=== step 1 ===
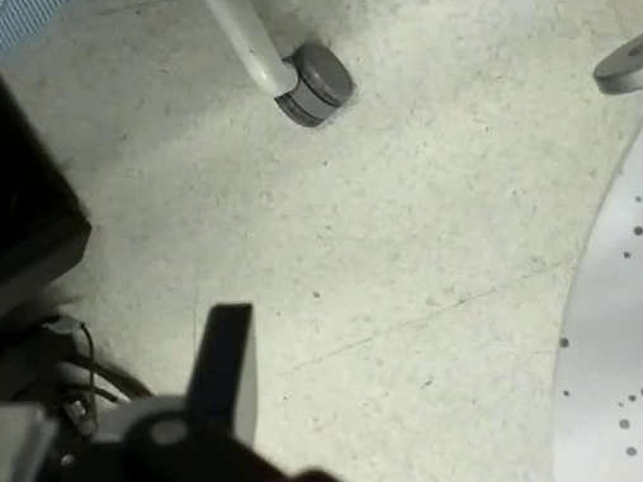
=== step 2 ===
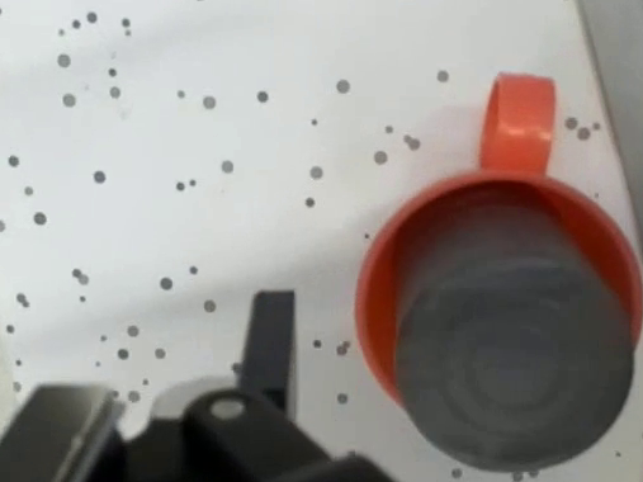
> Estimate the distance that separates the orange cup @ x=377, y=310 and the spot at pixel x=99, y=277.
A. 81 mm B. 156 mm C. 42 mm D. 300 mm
A.
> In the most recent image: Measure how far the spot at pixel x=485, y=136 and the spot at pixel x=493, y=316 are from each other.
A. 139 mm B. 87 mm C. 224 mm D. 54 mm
D.
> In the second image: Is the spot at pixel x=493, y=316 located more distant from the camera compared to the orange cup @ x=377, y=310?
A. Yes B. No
B.
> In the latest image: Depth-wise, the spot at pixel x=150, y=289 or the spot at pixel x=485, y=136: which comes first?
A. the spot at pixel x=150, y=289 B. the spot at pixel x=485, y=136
B.
